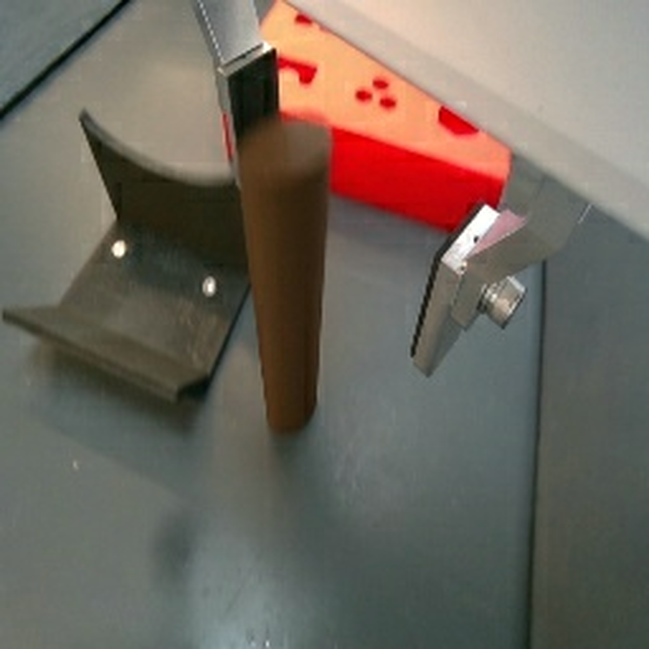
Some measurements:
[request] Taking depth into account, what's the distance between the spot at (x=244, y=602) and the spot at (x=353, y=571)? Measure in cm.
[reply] 6
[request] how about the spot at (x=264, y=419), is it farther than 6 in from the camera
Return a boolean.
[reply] True
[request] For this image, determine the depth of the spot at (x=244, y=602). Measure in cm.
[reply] 21
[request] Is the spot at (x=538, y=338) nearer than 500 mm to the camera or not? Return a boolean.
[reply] True
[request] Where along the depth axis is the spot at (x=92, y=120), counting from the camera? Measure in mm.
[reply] 264
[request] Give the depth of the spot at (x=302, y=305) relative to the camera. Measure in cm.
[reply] 17
